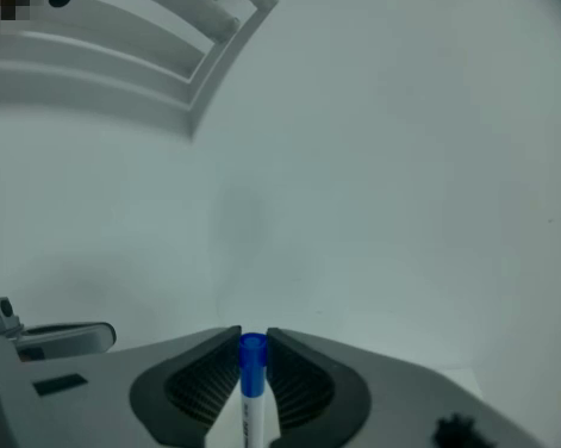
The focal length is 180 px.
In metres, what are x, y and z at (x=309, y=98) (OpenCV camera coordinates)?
(0.085, -0.343, 0.445)

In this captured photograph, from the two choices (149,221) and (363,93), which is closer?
(363,93)

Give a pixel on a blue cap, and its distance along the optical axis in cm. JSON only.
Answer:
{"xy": [253, 365], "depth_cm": 9.1}

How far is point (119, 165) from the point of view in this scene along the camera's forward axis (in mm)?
424

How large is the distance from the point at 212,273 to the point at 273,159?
463 millimetres

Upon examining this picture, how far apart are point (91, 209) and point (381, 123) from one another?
768mm

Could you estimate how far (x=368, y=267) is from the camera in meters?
0.388

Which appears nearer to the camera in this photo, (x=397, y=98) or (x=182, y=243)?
(x=397, y=98)

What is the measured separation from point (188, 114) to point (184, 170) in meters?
0.309

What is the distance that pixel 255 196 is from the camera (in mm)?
536

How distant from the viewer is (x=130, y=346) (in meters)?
0.338

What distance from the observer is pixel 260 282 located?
0.529 meters

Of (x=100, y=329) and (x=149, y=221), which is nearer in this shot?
(x=100, y=329)

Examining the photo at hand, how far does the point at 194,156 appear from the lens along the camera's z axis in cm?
68.2

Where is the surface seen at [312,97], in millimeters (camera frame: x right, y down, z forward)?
(94, -343, 441)

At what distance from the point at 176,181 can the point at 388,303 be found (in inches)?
30.15

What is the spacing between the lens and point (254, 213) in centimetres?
53.8

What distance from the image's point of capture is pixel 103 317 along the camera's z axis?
30.1cm
